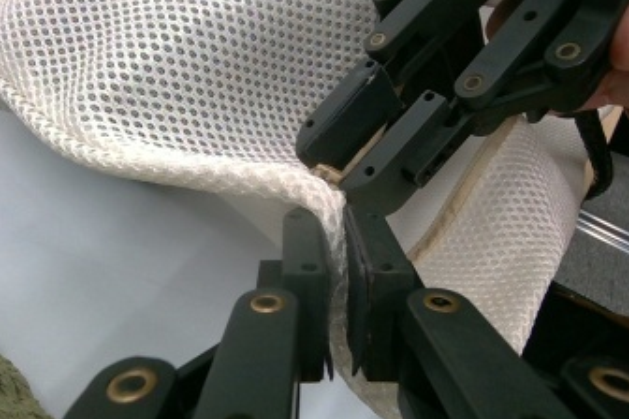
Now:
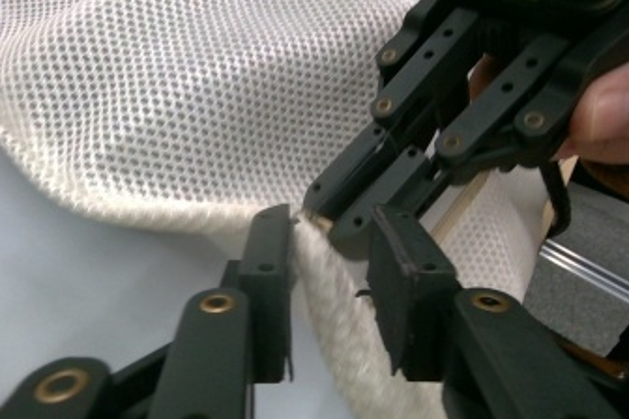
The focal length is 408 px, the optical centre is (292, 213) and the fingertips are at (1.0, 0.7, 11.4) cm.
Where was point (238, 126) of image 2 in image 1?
[243, 64]
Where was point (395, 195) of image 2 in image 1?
[408, 143]
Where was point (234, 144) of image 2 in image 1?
[238, 85]
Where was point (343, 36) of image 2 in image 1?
out of view
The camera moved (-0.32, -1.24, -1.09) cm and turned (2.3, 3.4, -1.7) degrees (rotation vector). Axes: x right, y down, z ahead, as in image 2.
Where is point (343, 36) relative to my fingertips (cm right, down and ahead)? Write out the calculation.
Match in image 1: out of view, so can't triangulate
Depth ≈ 17.9 cm
Right of the camera = (x - centre x) * depth / focal length = (343 - 292) * 17.9 / 408 = 2.2 cm
Down from the camera = (y - centre y) * depth / focal length = (36 - 213) * 17.9 / 408 = -7.8 cm
From the fingertips = (right, down, depth) - fingertips = (2.2, -7.8, 17.9) - (1.0, 0.7, 11.4) = (1.2, -8.5, 6.5) cm
Would the fingertips close on that exact spot? no
